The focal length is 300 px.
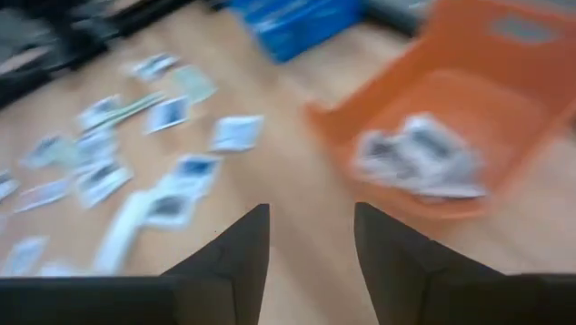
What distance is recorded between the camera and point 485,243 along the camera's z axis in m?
0.219

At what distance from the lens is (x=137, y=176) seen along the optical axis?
341 mm

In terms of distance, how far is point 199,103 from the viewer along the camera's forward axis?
38.8 cm

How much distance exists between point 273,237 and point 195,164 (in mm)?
131

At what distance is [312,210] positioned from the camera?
0.874 feet

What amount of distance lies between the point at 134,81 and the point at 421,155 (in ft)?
1.388

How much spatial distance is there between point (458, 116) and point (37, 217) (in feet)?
1.561

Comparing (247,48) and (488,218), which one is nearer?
(488,218)

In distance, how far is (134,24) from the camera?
538 mm

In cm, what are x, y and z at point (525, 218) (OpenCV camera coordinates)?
(18.1, 4.2, 22.2)

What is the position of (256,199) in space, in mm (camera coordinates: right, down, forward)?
(-30, 36, 287)

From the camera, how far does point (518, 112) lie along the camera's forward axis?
10.41 inches

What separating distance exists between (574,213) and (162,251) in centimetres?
34.1

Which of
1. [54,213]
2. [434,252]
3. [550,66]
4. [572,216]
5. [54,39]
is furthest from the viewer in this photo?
[54,39]

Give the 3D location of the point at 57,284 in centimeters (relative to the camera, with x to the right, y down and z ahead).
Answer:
(-2.7, 1.4, 3.4)

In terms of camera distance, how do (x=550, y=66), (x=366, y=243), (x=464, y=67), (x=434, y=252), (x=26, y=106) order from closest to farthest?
(x=434, y=252), (x=366, y=243), (x=550, y=66), (x=464, y=67), (x=26, y=106)

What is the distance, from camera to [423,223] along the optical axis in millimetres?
232

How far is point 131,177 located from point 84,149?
0.104 metres

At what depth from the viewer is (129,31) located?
54.0 cm

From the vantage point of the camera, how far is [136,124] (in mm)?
394

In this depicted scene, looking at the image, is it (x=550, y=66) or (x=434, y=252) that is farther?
(x=550, y=66)

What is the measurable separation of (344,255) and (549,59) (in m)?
0.230

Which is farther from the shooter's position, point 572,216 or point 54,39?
point 54,39
